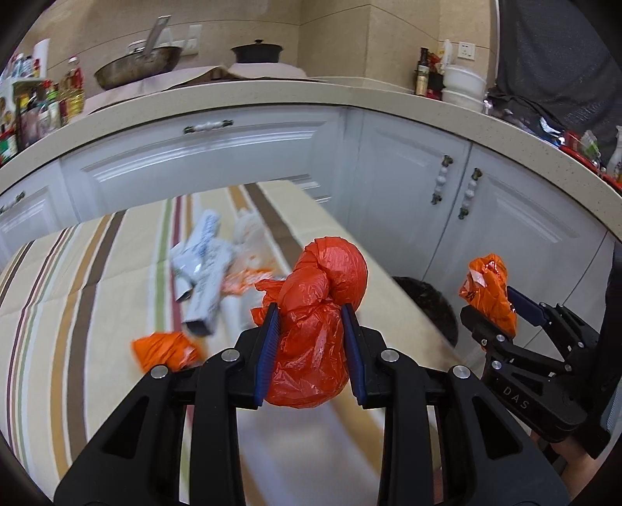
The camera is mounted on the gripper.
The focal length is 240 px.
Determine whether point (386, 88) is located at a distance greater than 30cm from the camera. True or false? True
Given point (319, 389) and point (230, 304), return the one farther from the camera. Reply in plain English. That's point (230, 304).
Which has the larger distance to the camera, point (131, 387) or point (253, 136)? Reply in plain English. The farther one is point (253, 136).
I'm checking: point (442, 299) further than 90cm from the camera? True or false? False
